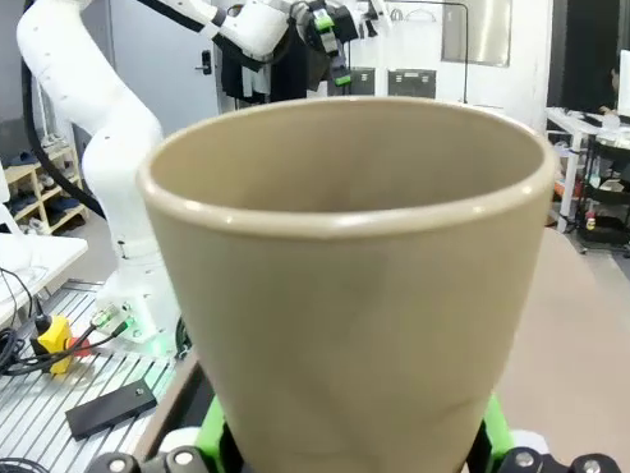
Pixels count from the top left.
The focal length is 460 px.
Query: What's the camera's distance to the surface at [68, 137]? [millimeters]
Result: 3213
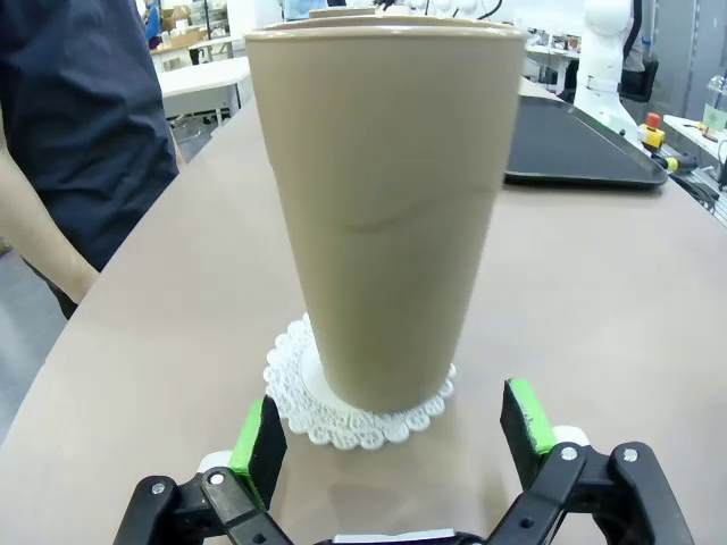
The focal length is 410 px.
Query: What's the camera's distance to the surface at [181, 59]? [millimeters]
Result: 3405
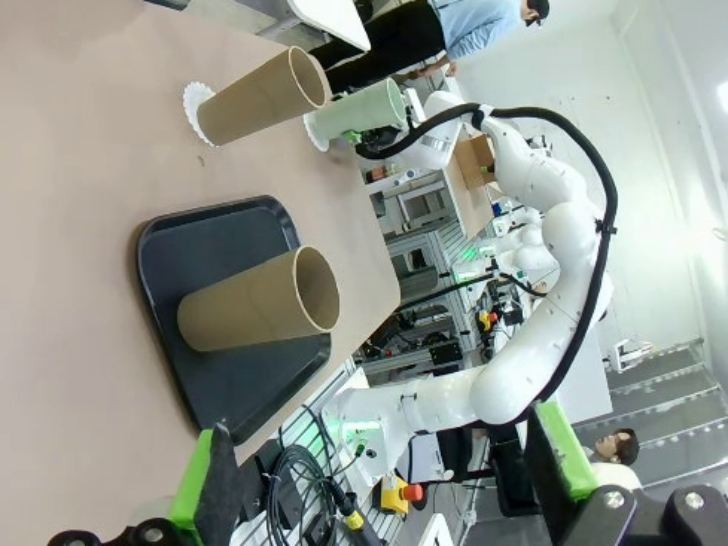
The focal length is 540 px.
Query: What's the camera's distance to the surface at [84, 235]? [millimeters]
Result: 461
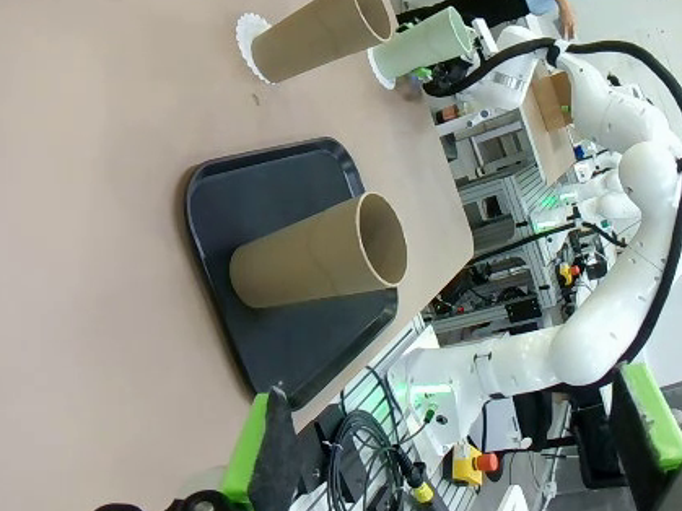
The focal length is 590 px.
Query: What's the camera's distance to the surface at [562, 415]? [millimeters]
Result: 3184
